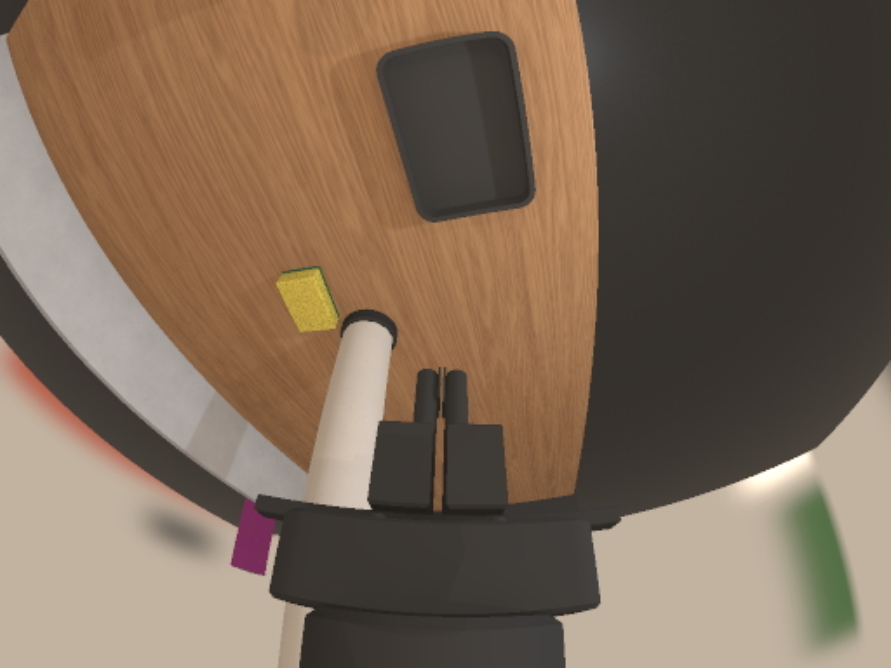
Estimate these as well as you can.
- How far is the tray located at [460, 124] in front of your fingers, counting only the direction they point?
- ~314 millimeters
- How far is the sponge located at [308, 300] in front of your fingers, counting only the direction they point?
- ~289 millimeters
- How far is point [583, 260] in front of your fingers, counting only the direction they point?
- ~324 millimeters
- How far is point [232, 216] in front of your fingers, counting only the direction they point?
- ~315 millimeters
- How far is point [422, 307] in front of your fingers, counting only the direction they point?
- ~323 millimeters
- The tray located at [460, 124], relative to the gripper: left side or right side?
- right
